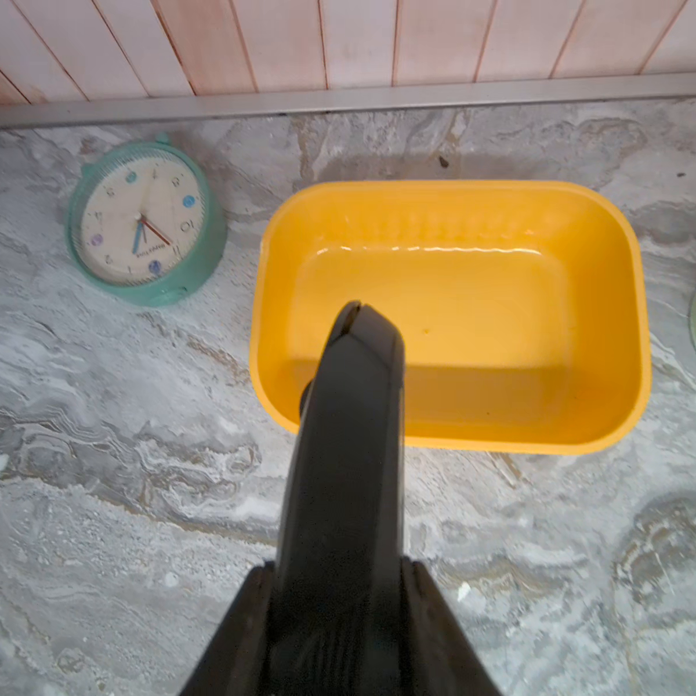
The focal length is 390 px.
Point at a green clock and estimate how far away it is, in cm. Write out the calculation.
Location: (145, 223)
Edges: (106, 154), (179, 299)
Span in the image = √((179 - 106)² + (299 - 154)²) = 162 px
Physical span ≈ 13.0 cm
Distance = focal length × physical span / span in the image = 390 × 13.0 / 162 = 31.3 cm
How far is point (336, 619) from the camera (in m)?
0.066
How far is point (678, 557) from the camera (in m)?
0.264
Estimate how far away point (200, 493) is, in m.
0.303
